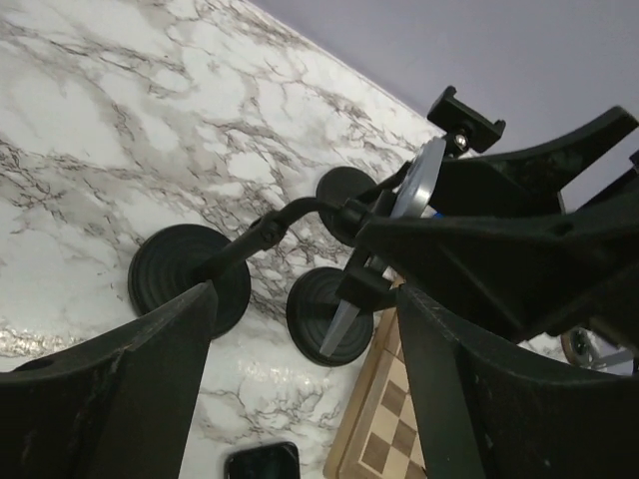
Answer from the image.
what depth is the spot at (36, 201) at
roughly 31.9cm
is the camera less than 43cm away from the spot at (554, 32)
no
How far off is the spot at (288, 329) from whoever took this picture?
roughly 41.5cm
The spot at (600, 60) or the spot at (254, 438): which one is farther away from the camera?
the spot at (600, 60)
